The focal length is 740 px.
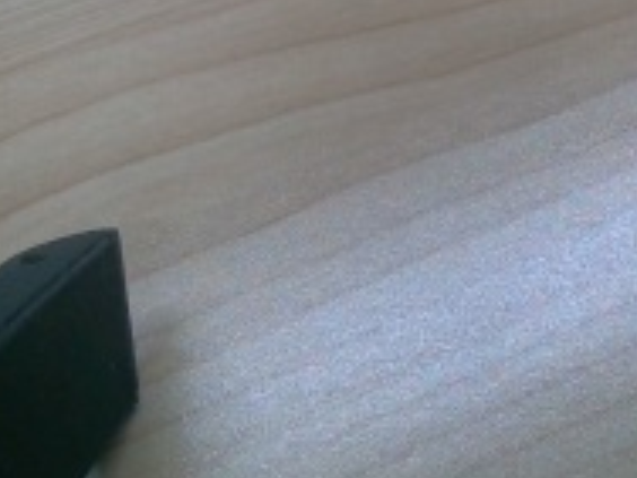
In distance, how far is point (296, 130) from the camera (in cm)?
11.8

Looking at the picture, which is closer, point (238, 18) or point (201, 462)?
point (201, 462)

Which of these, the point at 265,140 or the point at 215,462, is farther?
the point at 265,140

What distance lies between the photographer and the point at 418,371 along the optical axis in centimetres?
9.9

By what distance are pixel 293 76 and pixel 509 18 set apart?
0.039 m

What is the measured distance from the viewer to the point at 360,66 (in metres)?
0.122

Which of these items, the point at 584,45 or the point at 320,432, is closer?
the point at 320,432

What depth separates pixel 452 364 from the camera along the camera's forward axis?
0.099m

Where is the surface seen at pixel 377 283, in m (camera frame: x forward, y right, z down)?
(0.105, 0.009, 0.006)

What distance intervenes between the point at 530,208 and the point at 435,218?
0.014 meters

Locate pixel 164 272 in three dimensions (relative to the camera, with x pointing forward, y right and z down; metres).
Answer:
(0.110, -0.022, 0.005)

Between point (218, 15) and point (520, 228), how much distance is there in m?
0.065

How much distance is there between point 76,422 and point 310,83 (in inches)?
2.59

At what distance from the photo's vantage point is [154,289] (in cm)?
10.9

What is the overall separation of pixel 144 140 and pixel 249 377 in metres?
0.043

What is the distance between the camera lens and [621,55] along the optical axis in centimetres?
11.7

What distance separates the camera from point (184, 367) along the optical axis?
104mm

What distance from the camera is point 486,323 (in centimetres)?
10.1

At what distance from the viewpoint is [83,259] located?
8.1 cm

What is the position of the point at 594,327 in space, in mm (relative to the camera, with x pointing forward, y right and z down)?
(99, 38, 12)
